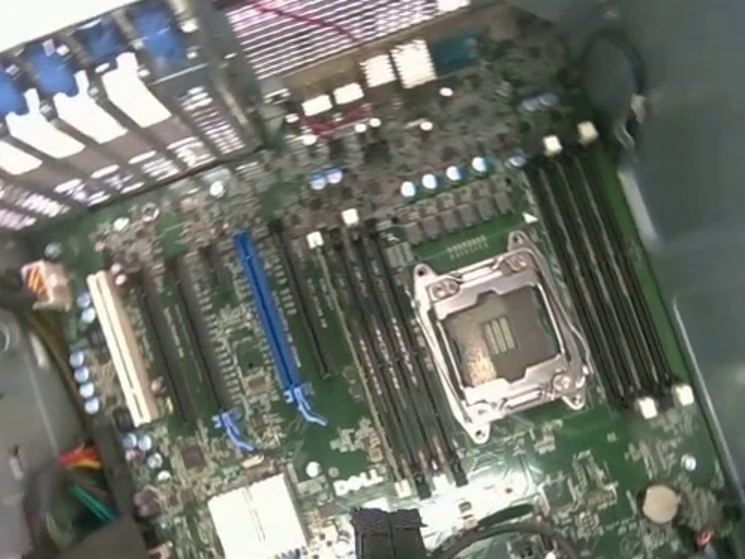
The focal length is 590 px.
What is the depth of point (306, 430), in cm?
32.9
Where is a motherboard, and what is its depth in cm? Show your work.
Location: (397, 307)
Endpoints: (119, 440), (642, 255)
Apparent span = sqrt((642 - 119)**2 + (440 - 255)**2) = 555 px
Real span ~ 30.8 cm
Distance = focal length * real span / apparent span = 590 * 30.8 / 555 = 32.7 cm
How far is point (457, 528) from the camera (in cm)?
32.3
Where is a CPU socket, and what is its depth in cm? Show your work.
Location: (504, 340)
Endpoints: (477, 264), (528, 408)
Apparent span = sqrt((528 - 477)**2 + (408 - 264)**2) = 153 px
Real span ~ 8.3 cm
Distance = focal length * real span / apparent span = 590 * 8.3 / 153 = 32.0 cm
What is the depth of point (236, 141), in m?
0.313
